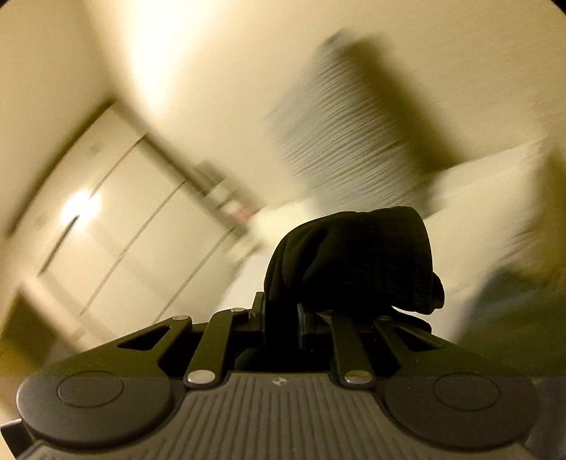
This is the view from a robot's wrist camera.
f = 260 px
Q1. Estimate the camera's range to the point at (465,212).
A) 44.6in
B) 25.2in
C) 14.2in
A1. C

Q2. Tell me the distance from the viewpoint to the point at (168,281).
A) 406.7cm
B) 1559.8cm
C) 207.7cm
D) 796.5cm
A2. C

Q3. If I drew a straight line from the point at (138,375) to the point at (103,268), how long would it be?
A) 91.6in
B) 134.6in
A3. A

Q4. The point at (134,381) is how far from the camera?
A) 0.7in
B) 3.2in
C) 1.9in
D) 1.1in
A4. C

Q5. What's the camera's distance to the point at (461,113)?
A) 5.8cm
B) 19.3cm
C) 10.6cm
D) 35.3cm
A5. D

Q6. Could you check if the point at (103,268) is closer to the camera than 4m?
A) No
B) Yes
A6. B

